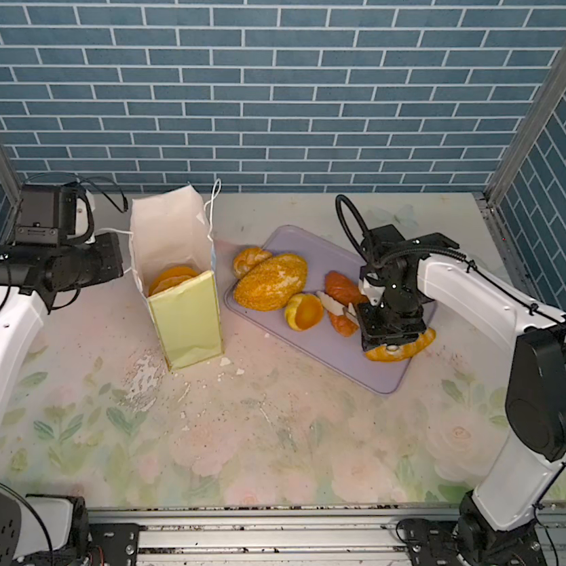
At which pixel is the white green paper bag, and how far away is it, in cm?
(172, 229), 93.2 cm
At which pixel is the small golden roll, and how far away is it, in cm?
(245, 261), 104.3 cm
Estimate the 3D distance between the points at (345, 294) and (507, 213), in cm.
54.1
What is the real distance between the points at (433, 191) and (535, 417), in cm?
86.6
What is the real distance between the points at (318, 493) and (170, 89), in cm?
81.8
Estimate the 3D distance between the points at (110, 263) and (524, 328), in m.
0.51
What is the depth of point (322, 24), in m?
0.95
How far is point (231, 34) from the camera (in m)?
0.96
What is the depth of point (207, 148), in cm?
117.7
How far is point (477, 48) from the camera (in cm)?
98.9
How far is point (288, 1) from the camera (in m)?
0.92
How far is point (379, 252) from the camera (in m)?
0.78
